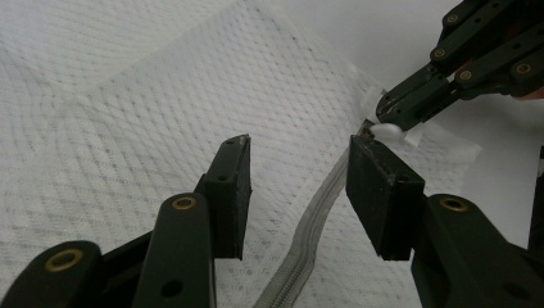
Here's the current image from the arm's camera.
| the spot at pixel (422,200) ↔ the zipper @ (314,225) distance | 8.5 cm. |
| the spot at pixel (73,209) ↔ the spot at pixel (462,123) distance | 26.0 cm. |
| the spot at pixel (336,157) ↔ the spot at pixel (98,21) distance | 16.5 cm. |
